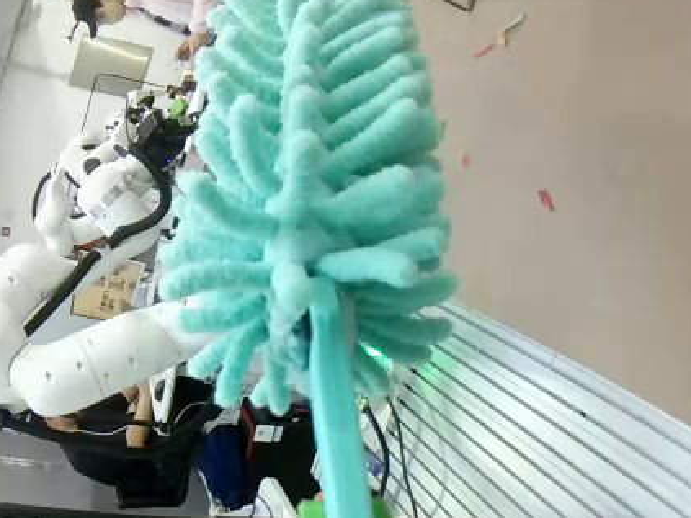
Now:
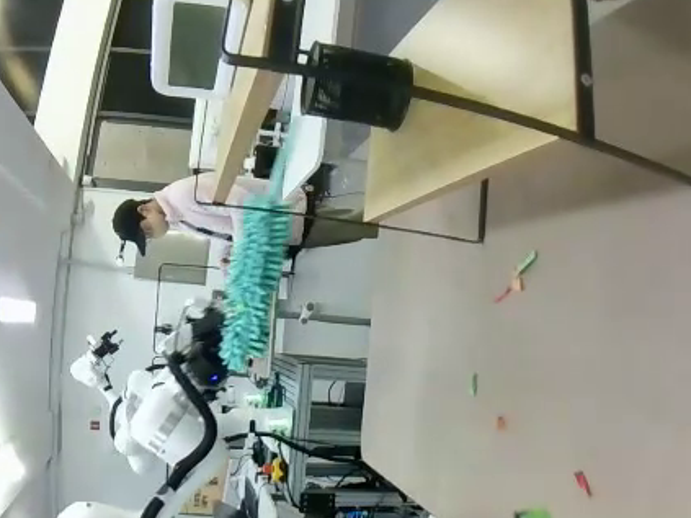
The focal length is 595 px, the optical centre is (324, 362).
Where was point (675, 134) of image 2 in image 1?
out of view
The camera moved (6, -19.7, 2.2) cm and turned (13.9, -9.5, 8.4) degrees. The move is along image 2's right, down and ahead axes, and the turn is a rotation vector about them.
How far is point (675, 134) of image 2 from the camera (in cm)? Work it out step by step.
In image 1: out of view, so can't triangulate
Depth by eye ≈ 44.2 cm
